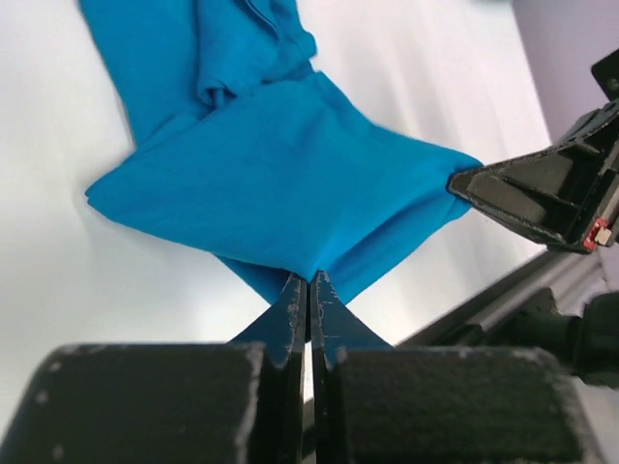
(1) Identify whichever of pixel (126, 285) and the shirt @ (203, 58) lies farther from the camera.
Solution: shirt @ (203, 58)
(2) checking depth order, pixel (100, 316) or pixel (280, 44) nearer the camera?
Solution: pixel (100, 316)
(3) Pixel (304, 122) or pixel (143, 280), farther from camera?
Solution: pixel (304, 122)
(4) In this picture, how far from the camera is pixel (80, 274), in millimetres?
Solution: 221
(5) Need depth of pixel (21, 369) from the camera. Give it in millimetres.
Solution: 200
